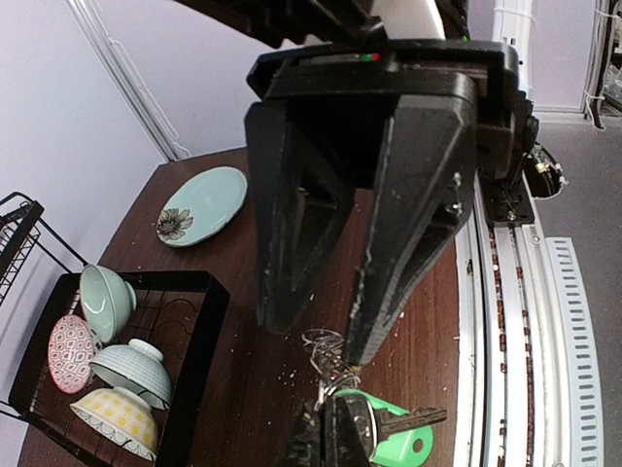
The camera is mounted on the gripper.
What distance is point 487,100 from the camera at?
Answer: 8.8 cm
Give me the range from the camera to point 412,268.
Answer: 11.2 cm
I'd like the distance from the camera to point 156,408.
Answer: 35.3 cm
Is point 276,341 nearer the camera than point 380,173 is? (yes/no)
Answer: No
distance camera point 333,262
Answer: 43.7 cm
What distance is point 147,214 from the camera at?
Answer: 65.3 cm
